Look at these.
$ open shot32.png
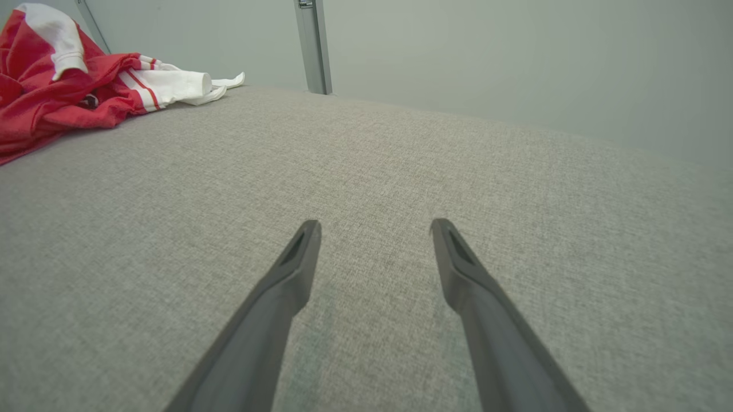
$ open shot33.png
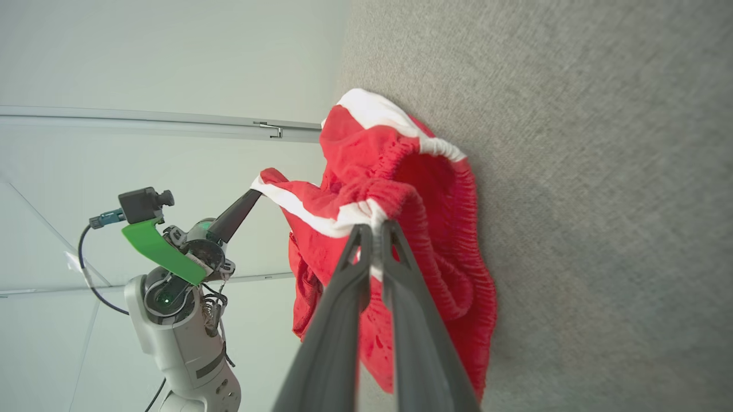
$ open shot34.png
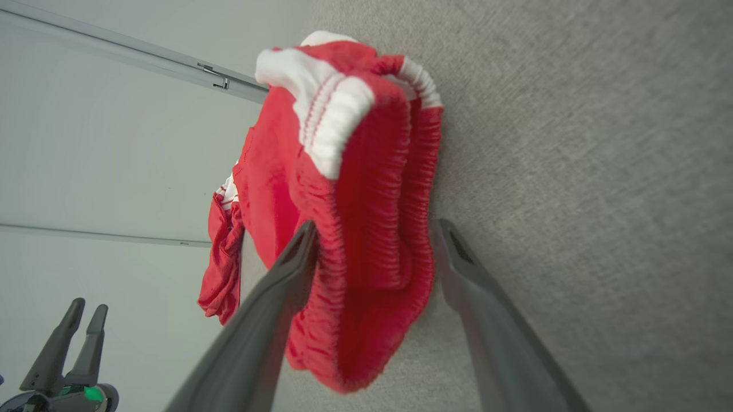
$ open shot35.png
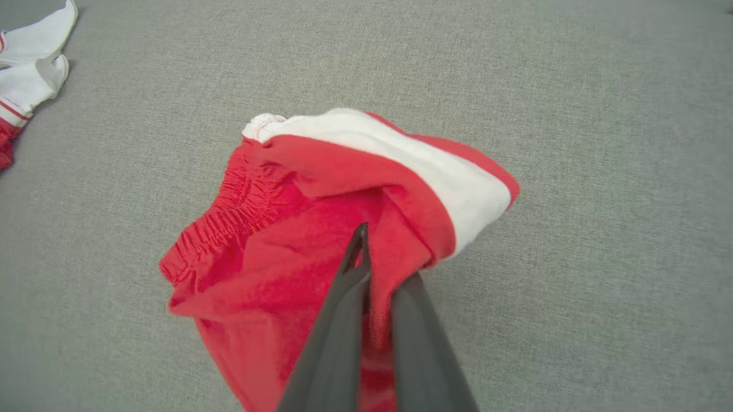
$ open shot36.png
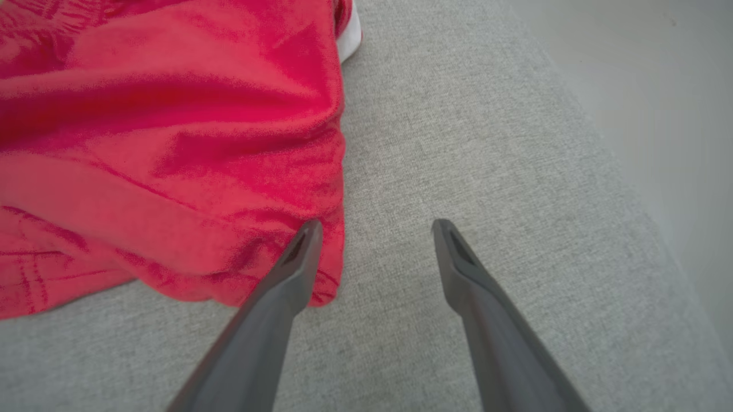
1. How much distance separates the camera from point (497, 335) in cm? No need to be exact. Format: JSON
{"estimate_cm": 6}
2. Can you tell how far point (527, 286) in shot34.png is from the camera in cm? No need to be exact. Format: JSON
{"estimate_cm": 9}
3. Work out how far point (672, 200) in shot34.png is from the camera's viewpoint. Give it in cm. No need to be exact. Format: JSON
{"estimate_cm": 6}
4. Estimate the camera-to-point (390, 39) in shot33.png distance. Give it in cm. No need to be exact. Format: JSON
{"estimate_cm": 20}
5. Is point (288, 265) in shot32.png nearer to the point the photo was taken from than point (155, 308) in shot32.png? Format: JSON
{"estimate": true}
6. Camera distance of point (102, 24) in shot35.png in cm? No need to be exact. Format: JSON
{"estimate_cm": 27}
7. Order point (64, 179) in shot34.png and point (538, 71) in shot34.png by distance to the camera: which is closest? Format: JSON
{"estimate": "point (538, 71) in shot34.png"}
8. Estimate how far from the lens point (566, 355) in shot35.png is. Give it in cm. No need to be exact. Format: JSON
{"estimate_cm": 16}
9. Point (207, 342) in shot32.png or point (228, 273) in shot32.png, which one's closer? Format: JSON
{"estimate": "point (207, 342) in shot32.png"}
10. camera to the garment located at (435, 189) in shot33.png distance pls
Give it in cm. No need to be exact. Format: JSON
{"estimate_cm": 15}
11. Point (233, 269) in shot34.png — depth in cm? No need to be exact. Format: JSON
{"estimate_cm": 42}
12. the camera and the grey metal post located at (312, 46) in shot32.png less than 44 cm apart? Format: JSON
{"estimate": false}
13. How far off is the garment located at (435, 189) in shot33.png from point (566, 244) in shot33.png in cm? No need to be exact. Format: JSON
{"estimate_cm": 6}
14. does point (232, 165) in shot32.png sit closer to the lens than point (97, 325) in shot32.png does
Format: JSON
{"estimate": false}
